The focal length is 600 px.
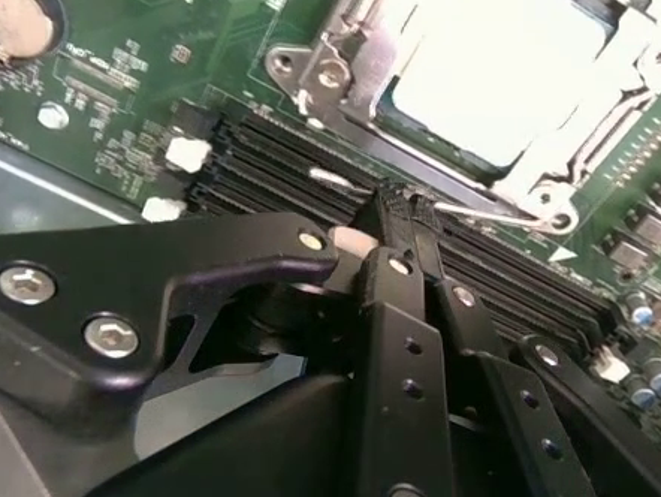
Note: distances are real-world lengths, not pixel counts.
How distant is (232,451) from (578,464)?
0.049 metres

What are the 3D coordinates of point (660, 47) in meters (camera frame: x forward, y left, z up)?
(0.144, -0.082, 0.050)

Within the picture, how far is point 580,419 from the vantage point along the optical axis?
102 mm

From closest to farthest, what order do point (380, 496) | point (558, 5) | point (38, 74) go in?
point (380, 496) < point (558, 5) < point (38, 74)

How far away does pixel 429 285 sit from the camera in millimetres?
125

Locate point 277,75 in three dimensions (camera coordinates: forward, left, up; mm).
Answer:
(161, 14, 47)

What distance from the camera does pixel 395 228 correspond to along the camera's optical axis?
0.450 feet

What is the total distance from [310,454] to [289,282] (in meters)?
0.037

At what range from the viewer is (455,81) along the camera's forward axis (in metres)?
0.151

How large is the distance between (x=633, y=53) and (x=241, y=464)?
0.137 meters

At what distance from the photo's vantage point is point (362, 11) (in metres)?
0.146

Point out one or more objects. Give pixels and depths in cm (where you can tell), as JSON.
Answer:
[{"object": "thin wire locking lever", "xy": [474, 213]}, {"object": "coin battery", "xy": [11, 12], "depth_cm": 15.3}, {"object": "cpu cover", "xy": [326, 68], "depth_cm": 15.4}]

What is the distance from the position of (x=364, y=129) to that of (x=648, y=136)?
79 millimetres

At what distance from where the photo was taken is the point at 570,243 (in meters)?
0.182

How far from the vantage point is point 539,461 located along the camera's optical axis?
7.7cm

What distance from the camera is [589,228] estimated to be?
17.8cm

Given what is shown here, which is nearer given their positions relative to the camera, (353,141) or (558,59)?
(558,59)

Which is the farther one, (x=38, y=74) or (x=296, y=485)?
(x=38, y=74)
